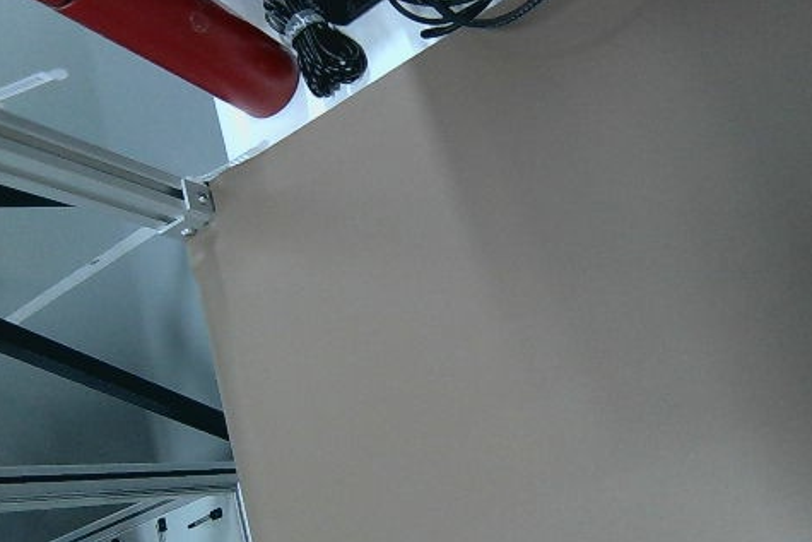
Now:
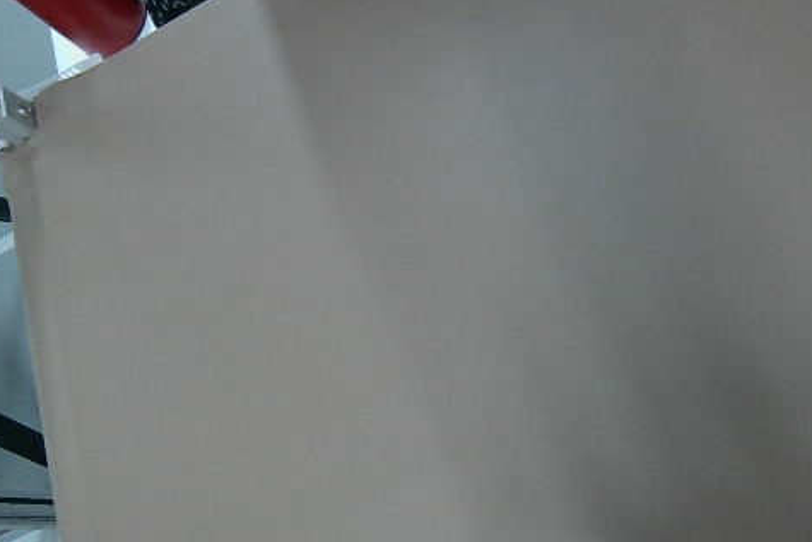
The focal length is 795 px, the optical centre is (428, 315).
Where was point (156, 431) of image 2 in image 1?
[348, 512]
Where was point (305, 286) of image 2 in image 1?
[480, 382]
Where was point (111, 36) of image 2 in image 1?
[267, 97]
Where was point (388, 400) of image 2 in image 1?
[570, 503]
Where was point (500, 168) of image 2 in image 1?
[676, 270]
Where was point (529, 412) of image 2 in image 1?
[714, 528]
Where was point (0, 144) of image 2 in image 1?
[185, 231]
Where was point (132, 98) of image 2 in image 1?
[301, 182]
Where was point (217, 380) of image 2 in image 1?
[402, 468]
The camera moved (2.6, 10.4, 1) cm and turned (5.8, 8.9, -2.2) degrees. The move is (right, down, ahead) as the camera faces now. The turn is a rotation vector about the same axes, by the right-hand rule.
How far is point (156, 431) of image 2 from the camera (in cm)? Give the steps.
In image 1: (348, 512)
Lens distortion: small
Without the rotation = (348, 512) rotated by (-5.8, -8.9, 2.2) degrees = (206, 601)
Disparity in y = 601 - 431 = 170 px
Pixels from centre = 601 - 315 = 286 px
Depth = (focal length * move down - pixels from centre * move ahead) / disparity = (795 * 10.4 - 286 * 1) / 170 = (8268 - 286) / 170 = 7982 / 170 = 47.0 cm
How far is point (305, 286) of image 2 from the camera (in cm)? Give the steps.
In image 1: (480, 382)
Lens distortion: small
Without the rotation = (480, 382) rotated by (-5.8, -8.9, 2.2) degrees = (352, 464)
Disparity in y = 464 - 286 = 178 px
Pixels from centre = 464 - 315 = 149 px
Depth = (focal length * move down - pixels from centre * move ahead) / disparity = (795 * 10.4 - 149 * 1) / 178 = (8268 - 149) / 178 = 8119 / 178 = 45.6 cm
